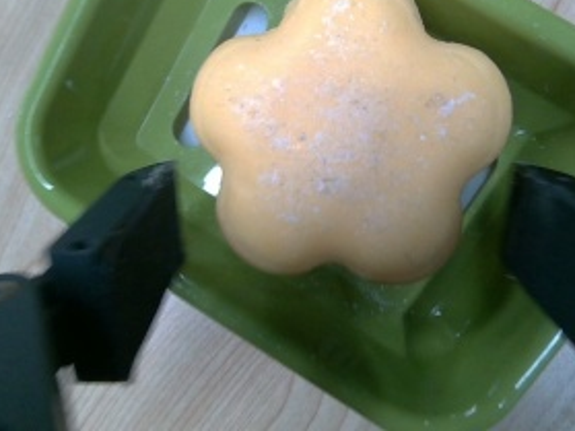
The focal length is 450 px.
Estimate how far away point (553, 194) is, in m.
0.077
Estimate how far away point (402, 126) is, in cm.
7.3
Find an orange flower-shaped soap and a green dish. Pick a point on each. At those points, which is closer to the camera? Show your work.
Orange flower-shaped soap: pixel (351, 126), depth ≈ 7.3 cm
Green dish: pixel (85, 60), depth ≈ 10.3 cm
Comparison: 7.3 < 10.3
Answer: orange flower-shaped soap
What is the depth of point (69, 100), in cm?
10.4
